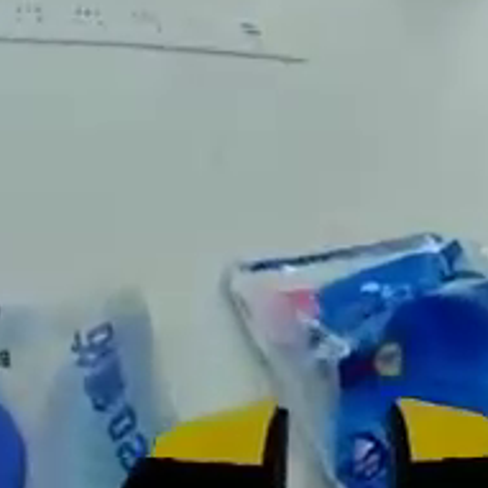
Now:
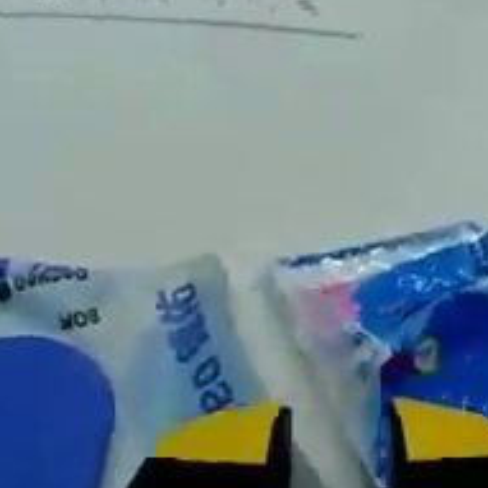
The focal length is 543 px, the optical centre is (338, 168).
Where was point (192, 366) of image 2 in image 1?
[108, 416]
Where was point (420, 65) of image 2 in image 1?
[368, 89]
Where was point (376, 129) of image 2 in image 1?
[320, 155]
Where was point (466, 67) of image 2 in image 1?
[417, 91]
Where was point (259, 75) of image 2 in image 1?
[195, 100]
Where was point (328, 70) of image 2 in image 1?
[269, 95]
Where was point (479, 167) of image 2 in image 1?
[430, 193]
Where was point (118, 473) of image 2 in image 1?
out of view
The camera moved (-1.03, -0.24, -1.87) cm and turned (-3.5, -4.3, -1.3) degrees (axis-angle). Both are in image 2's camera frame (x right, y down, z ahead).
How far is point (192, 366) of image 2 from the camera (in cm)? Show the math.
Same point in image 1: (108, 416)
Lens distortion: too large to triangulate
Depth by eye ≈ 16.4 cm
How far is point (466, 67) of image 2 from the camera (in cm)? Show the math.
Same point in image 1: (417, 91)
Lens distortion: small
Corrected for the turn = (417, 91) rotated by (3.5, 4.3, 1.3) degrees = (462, 58)
Shift in y = 58 − 67 = -9 px, too small to triangulate
Depth by eye ≈ 45.6 cm
